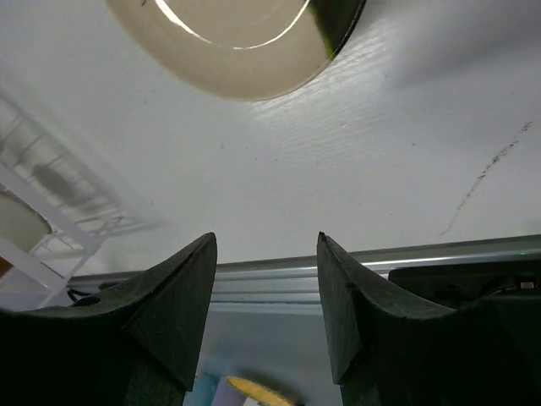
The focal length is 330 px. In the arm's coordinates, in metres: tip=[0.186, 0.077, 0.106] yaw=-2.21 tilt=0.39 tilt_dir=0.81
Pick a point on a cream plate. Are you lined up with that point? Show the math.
Cream plate: pixel (243, 50)
Where the gripper would land: (327, 125)
Error right in the picture ≈ -0.052 m
Error up in the picture ≈ 0.043 m
Picture right, in the arm's axes = (cos(yaw), sin(yaw)) = (cos(-2.21), sin(-2.21)) = (-0.597, -0.803)
Picture up, in the arm's axes = (-sin(yaw), cos(yaw)) = (0.803, -0.597)
Move = error right × picture right + error up × picture up = -0.052 × (-0.597, -0.803) + 0.043 × (0.803, -0.597) = (0.066, 0.016) m
New position = tip + move = (0.186, 0.077) + (0.066, 0.016) = (0.252, 0.093) m
Length of the move = √(0.066² + 0.016²) = 0.068 m
Lined up (within 0.02 m)? 0.068 ≥ 0.02, so no
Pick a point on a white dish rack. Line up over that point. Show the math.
White dish rack: pixel (42, 175)
Where the gripper would land: (327, 125)
Error right in the picture ≈ -0.351 m
Error up in the picture ≈ -0.158 m
Picture right, in the arm's axes = (cos(yaw), sin(yaw)) = (cos(-2.21), sin(-2.21)) = (-0.597, -0.803)
Picture up, in the arm's axes = (-sin(yaw), cos(yaw)) = (0.803, -0.597)
Move = error right × picture right + error up × picture up = -0.351 × (-0.597, -0.803) + (-0.158) × (0.803, -0.597) = (0.083, 0.376) m
New position = tip + move = (0.186, 0.077) + (0.083, 0.376) = (0.269, 0.453) m
Length of the move = √(0.083² + 0.376²) = 0.385 m
Already lined up (within 0.02 m)? 0.385 ≥ 0.02, so no
